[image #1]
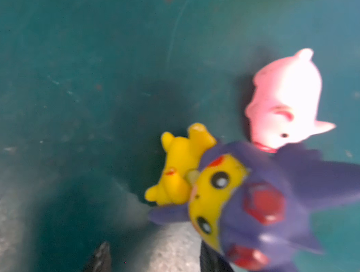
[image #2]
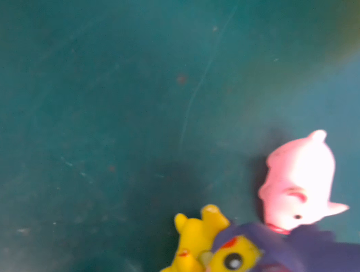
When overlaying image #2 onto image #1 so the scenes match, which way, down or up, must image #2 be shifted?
up
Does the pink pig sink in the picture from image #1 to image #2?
yes
